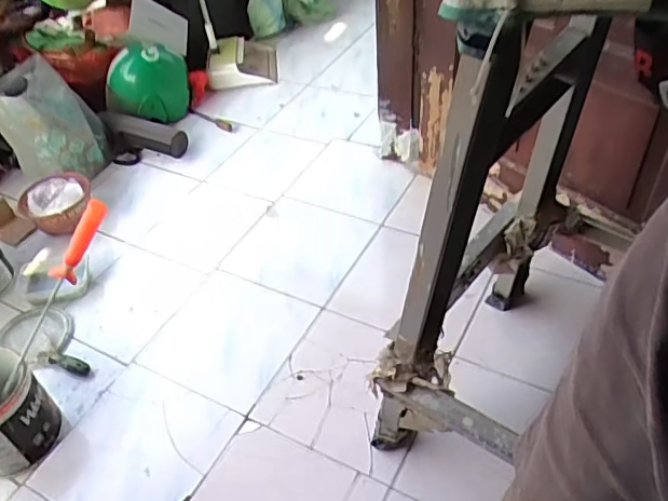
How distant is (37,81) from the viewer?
1.888m

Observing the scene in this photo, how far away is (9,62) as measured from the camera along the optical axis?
1940 millimetres

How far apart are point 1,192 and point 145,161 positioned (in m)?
0.471

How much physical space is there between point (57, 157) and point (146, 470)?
3.378 ft

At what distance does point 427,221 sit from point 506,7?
26.7 cm

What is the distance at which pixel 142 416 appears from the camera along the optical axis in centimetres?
115.6

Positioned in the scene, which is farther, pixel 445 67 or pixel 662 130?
pixel 445 67

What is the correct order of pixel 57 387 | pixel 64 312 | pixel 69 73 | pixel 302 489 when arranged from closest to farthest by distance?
1. pixel 302 489
2. pixel 57 387
3. pixel 64 312
4. pixel 69 73

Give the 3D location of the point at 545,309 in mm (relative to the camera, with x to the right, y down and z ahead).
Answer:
(444, 124, 1286)

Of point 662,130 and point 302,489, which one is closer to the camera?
point 302,489

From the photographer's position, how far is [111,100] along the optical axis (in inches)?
81.72

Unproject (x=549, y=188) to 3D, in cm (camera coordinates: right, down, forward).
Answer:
(39.2, -11.3, 111.3)

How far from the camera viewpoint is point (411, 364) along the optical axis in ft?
2.840

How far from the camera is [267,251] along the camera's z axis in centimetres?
162.1

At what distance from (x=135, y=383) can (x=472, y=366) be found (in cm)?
67.7

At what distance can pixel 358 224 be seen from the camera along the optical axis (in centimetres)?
162.2

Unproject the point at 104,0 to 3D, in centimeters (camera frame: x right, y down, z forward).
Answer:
(-74.1, -80.5, 192.5)

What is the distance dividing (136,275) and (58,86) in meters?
0.745

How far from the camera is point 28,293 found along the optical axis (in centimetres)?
151.4

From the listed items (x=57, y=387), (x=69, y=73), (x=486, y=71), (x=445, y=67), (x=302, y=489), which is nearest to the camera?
(x=486, y=71)

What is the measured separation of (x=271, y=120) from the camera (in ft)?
6.774

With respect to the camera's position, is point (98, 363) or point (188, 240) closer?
point (98, 363)

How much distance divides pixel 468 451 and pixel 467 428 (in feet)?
0.559
